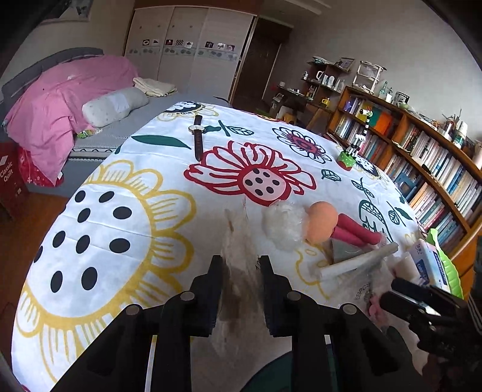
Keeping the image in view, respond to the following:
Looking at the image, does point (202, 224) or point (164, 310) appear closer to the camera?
point (164, 310)

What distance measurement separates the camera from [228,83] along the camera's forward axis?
2.807 metres

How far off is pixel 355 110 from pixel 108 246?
6.324ft

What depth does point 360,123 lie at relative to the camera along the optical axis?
124.8cm

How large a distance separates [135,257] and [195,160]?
6.39 inches

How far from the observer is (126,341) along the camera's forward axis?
0.045m

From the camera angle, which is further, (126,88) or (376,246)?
(126,88)

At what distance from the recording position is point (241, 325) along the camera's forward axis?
0.347 feet

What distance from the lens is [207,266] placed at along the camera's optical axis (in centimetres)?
15.1

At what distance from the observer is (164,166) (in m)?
0.225

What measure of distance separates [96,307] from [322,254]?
22.5 cm

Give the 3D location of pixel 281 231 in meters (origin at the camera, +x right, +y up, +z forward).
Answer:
(0.039, -0.019, 0.180)

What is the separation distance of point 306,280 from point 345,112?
180.8cm

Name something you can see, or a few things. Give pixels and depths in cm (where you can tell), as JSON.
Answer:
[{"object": "bed", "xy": [60, 99]}, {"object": "floral tablecloth", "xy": [121, 169], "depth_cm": 20.0}, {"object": "clear crumpled wrap", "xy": [283, 224]}, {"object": "red box", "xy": [9, 178]}, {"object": "clear zip-top plastic bag", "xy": [241, 238]}]

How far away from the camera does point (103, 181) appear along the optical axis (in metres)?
0.178

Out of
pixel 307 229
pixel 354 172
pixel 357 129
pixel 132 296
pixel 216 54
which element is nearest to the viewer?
pixel 132 296

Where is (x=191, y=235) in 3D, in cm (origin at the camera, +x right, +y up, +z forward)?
(-4.8, -2.1, 16.8)

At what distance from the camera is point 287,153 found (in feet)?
1.122
